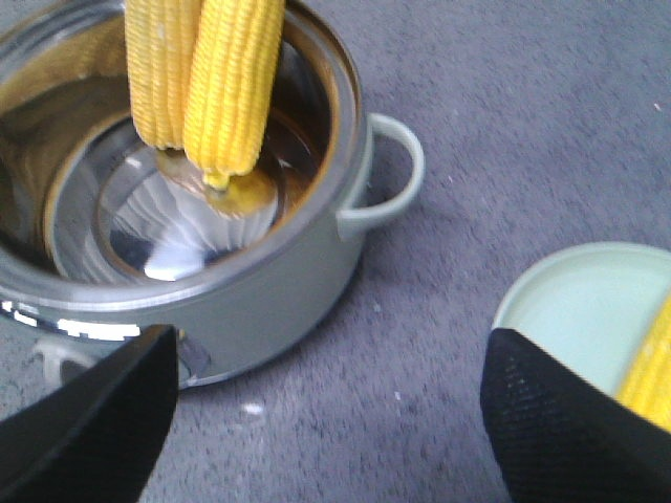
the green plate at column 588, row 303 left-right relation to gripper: right
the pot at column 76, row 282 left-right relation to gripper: left
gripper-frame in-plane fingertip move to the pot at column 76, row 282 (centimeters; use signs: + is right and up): [-12, -3]
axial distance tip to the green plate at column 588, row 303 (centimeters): 21
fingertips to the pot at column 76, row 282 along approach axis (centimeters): 12
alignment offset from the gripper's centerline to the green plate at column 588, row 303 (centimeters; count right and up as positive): [17, -10]
